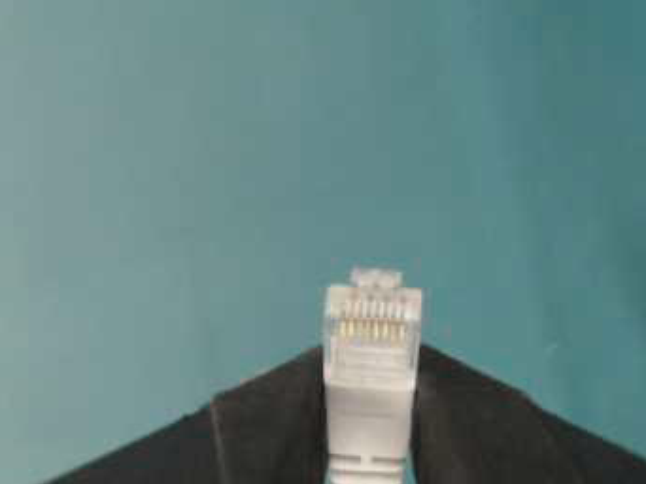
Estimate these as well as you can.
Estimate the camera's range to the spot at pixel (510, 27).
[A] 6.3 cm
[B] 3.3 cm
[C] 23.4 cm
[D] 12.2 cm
[C] 23.4 cm
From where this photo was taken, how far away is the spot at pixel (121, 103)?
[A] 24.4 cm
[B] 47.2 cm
[A] 24.4 cm
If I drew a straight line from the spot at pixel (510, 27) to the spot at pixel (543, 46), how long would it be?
0.7 cm
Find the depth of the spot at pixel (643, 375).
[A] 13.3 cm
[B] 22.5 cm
[B] 22.5 cm
